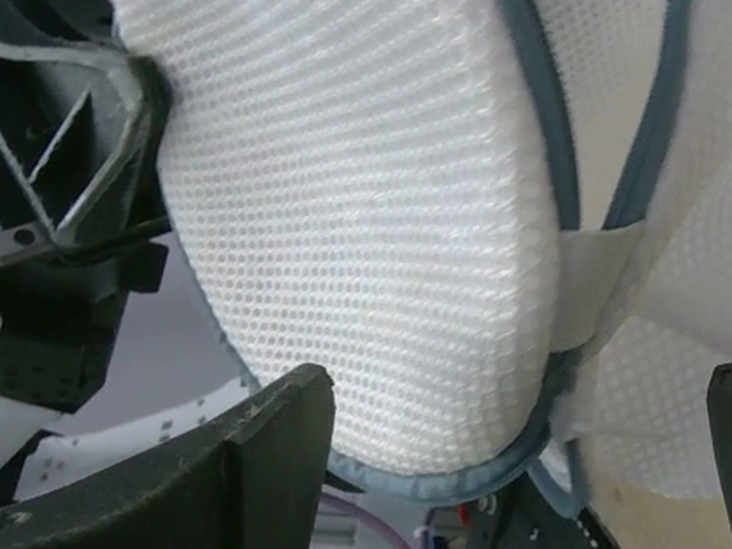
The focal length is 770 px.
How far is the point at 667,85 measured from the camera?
14.0 centimetres

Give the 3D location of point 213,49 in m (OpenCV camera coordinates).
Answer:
(-0.035, -0.053, 0.192)

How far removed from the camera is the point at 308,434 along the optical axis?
0.448 ft

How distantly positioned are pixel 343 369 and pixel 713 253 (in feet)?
0.293

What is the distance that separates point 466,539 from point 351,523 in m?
0.370

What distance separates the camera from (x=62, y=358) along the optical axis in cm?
40.9

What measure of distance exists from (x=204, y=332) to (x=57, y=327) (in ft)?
1.300

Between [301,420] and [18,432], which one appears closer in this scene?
[301,420]

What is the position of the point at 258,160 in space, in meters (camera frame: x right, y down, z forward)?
(-0.024, -0.027, 0.193)

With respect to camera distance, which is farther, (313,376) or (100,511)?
(313,376)

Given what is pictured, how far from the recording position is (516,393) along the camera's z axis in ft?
0.465

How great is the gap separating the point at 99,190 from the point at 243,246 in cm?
6.1

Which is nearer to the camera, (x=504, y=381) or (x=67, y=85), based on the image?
(x=504, y=381)

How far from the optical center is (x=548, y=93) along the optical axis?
122 millimetres

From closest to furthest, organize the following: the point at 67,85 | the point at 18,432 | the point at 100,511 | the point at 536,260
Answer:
the point at 100,511
the point at 536,260
the point at 67,85
the point at 18,432

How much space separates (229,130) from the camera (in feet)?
0.659

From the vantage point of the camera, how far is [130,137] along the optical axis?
22.9 cm

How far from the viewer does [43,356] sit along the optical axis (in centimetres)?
40.8

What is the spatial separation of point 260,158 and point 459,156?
0.072m

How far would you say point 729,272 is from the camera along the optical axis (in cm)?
15.6

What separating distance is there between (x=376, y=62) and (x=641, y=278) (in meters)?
0.068

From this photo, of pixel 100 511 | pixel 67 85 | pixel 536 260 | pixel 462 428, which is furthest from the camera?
pixel 67 85

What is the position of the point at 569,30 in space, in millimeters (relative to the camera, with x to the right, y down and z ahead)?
(39, -47, 144)
